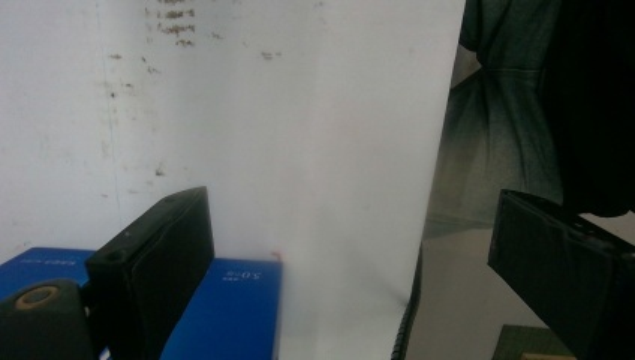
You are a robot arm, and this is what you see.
How far back from the lens is point 252,290 (inches)? Number only.
11.1
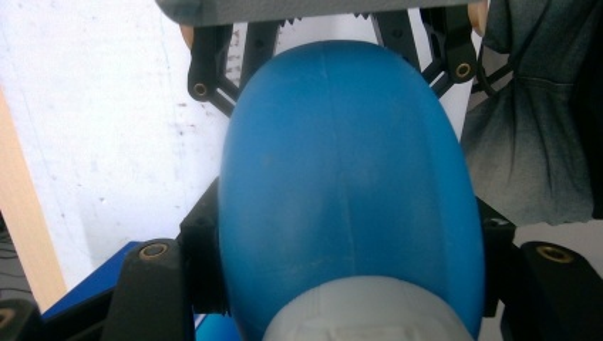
How far back from the lens is point 386,118 (inches)? Number only.
2.8
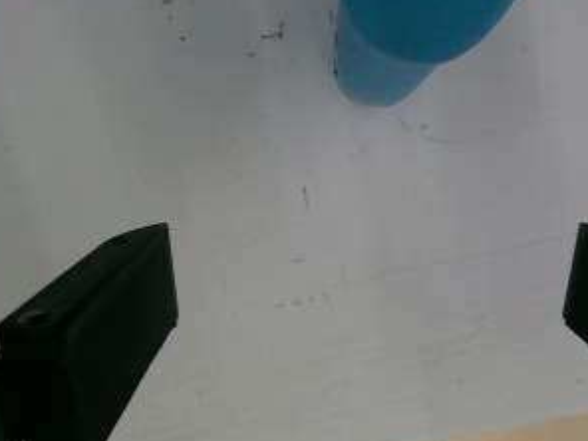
How far back from the lens is point 348,386 (inches)? Number only.
11.2
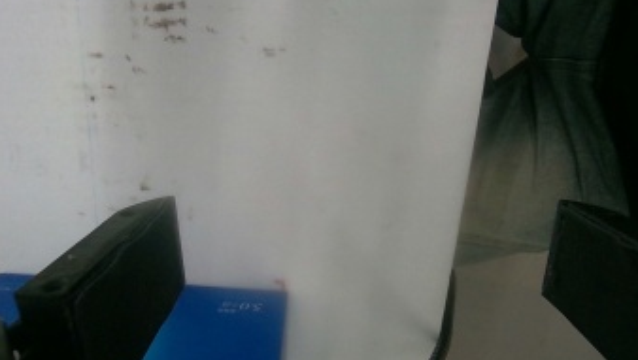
How far back from the lens is point 537,178 (inches)? Number only.
17.2
